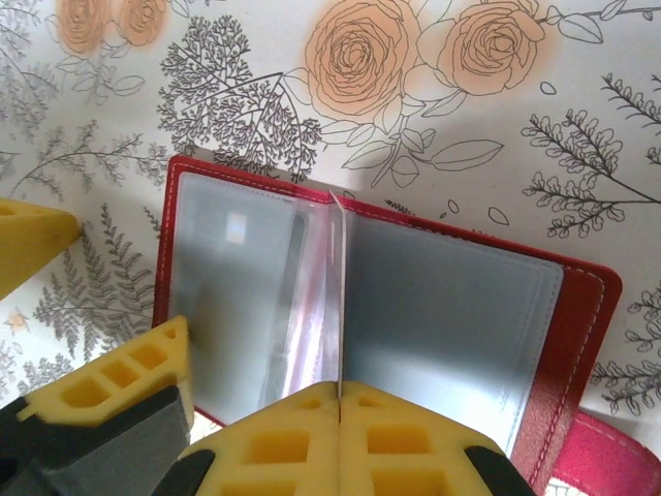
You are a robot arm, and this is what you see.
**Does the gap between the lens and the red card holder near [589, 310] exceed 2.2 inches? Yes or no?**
yes

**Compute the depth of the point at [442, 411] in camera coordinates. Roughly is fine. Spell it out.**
five inches

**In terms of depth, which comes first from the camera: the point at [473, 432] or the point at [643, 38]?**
the point at [473, 432]

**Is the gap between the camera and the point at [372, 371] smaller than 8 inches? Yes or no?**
yes

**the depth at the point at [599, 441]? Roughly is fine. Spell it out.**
four inches

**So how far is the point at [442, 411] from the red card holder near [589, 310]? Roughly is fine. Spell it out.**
two inches

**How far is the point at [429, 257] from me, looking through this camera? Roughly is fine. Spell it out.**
five inches

